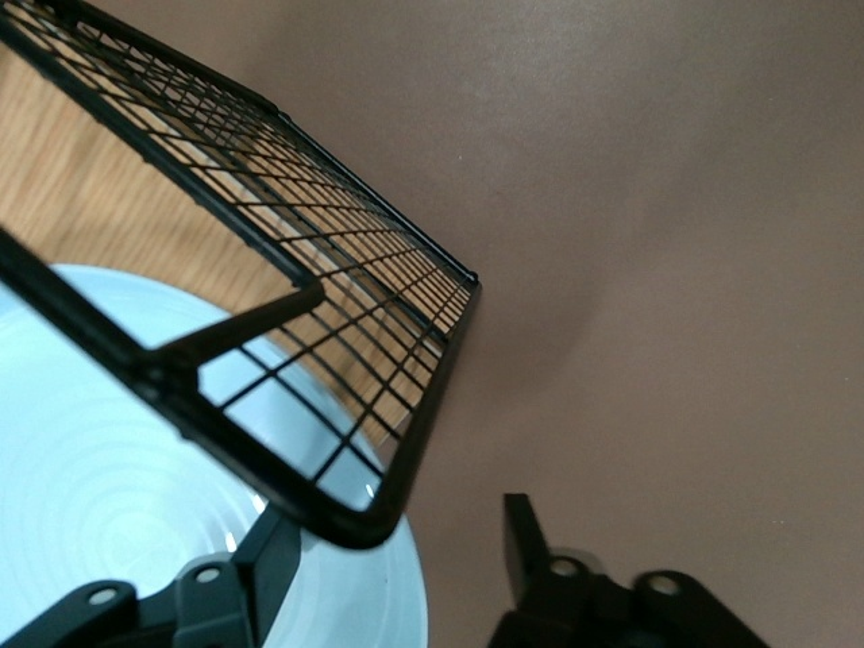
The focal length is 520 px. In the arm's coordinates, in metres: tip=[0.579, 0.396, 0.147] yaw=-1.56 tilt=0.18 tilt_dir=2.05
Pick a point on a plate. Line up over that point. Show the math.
Plate: pixel (110, 498)
Going straight down, the gripper lands at: (400, 516)
Error right in the image ≈ -0.087 m
Error up in the image ≈ 0.008 m
Image right, in the arm's axes = (cos(yaw), sin(yaw)) = (cos(-1.56), sin(-1.56)) = (0.011, -1.000)
Image up, in the arm's axes = (-sin(yaw), cos(yaw)) = (1.000, 0.011)
Move = error right * image right + error up * image up = -0.087 * (0.011, -1.000) + 0.008 * (1.000, 0.011) = (0.007, 0.087) m
New position = tip + move = (0.579, 0.396) + (0.007, 0.087) = (0.586, 0.483) m
Distance to move = sqrt(0.007^2 + 0.087^2) = 0.087 m
Lined up already (within 0.02 m)? 0.087 >= 0.02, so no
